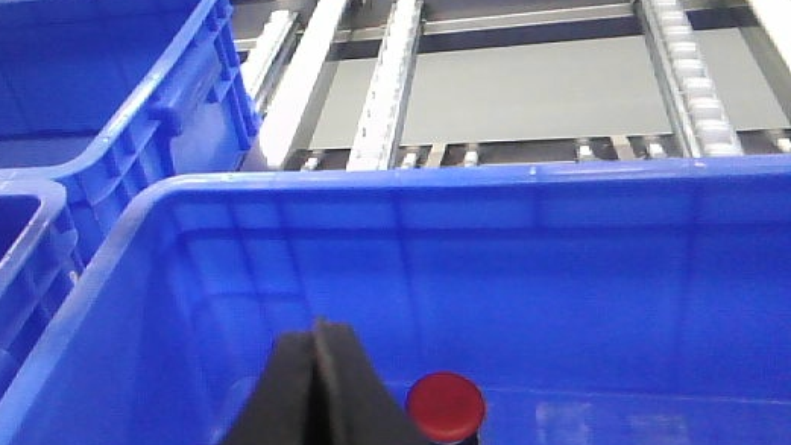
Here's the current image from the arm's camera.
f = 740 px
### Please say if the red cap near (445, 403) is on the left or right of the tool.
Right

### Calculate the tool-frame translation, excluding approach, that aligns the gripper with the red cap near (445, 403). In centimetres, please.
Right 6.7 centimetres; down 15.6 centimetres

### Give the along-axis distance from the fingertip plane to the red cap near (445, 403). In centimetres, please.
Approx. 20.0 centimetres

